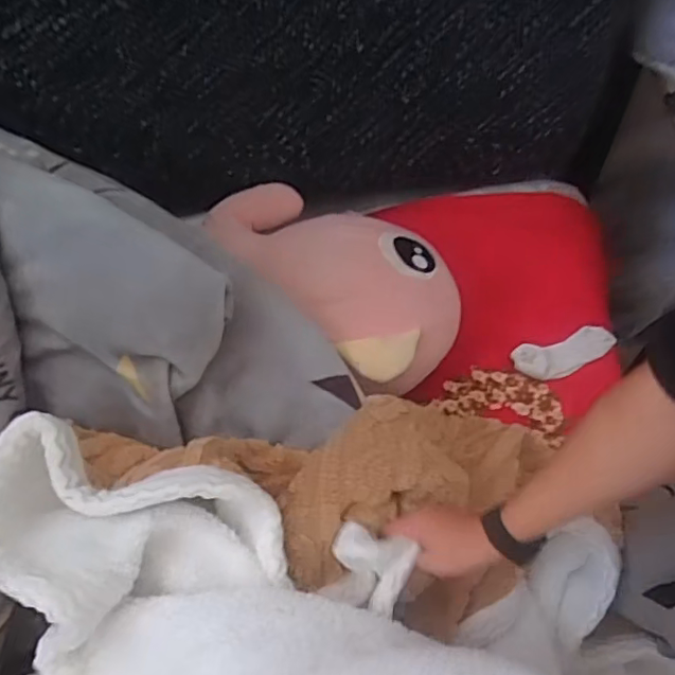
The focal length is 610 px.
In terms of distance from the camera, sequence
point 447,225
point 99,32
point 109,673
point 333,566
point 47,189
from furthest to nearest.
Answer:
point 447,225 → point 99,32 → point 47,189 → point 333,566 → point 109,673

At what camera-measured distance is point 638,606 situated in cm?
64.2

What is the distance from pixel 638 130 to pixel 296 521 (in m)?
1.288

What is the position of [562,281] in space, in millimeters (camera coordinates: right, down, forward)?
(390, -91, 1056)

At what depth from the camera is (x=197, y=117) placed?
0.867 metres

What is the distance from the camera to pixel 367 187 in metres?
0.995

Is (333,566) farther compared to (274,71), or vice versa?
(274,71)

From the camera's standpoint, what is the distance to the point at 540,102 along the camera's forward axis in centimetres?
92.0

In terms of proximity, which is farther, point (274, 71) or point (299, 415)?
point (274, 71)

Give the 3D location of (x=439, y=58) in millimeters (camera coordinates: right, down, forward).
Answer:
(135, -354, 843)

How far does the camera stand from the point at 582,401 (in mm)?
919

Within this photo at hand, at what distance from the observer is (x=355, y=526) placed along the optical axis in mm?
602

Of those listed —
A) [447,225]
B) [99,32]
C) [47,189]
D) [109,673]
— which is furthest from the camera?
[447,225]

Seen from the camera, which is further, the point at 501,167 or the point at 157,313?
the point at 501,167

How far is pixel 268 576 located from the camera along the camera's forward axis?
1.874ft

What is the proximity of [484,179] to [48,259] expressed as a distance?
69.9cm

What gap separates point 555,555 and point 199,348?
494 millimetres

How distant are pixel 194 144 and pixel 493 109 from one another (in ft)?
1.395

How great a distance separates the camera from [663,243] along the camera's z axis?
1424 millimetres

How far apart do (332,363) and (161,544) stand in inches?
10.96

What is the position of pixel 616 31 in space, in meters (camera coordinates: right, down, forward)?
(0.390, -0.418, 0.893)

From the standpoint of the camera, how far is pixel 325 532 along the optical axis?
23.94 inches

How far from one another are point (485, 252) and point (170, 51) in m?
0.538
